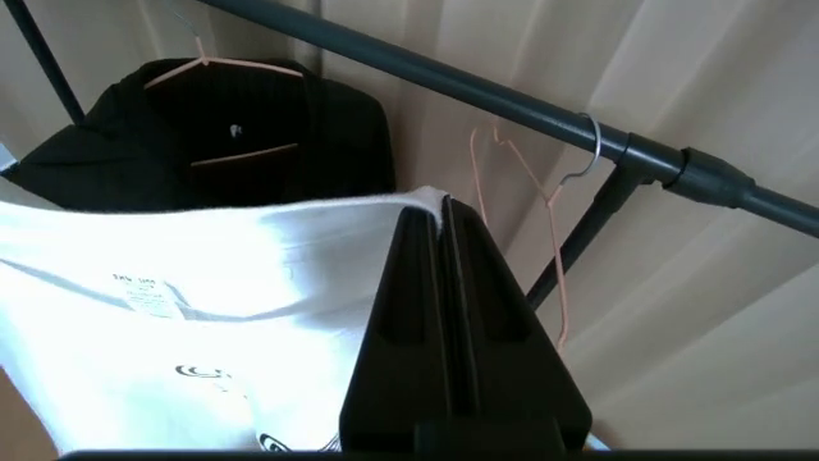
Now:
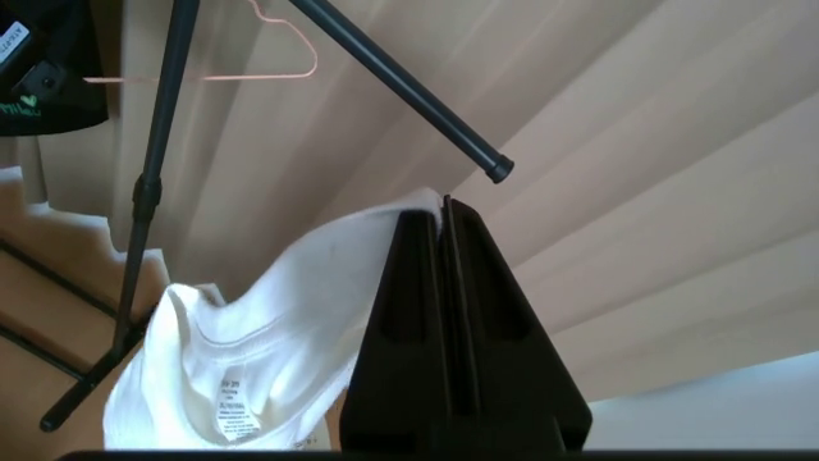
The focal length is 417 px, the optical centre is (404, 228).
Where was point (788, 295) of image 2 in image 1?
out of view
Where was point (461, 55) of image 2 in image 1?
[787, 144]
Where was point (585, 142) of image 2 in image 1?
out of view
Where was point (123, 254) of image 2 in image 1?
hidden
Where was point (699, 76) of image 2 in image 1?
out of view
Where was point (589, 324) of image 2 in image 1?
out of view
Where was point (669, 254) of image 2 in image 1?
out of view
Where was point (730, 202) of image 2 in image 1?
out of view
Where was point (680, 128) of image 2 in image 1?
out of view
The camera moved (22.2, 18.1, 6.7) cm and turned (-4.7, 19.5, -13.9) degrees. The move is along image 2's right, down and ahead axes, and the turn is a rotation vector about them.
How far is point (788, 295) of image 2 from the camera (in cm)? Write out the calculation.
In image 1: out of view, so can't triangulate
Depth by eye ≈ 66.7 cm
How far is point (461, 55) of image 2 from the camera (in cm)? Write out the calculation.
In image 1: (787, 144)
Lens distortion: small
Corrected for the turn = (787, 144) rotated by (4.7, -19.5, 13.9) degrees = (595, 191)
Parallax in y = 191 − 55 = 136 px
Pixels from centre = 191 − 228 = -37 px
Depth = (focal length × move down − pixels from centre × move ahead) / parallax = (417 × 18.1 − (-37) × 6.7) / 136 = (7547.7 − (-247.9)) / 136 = 7795.6 / 136 = 57.3 cm
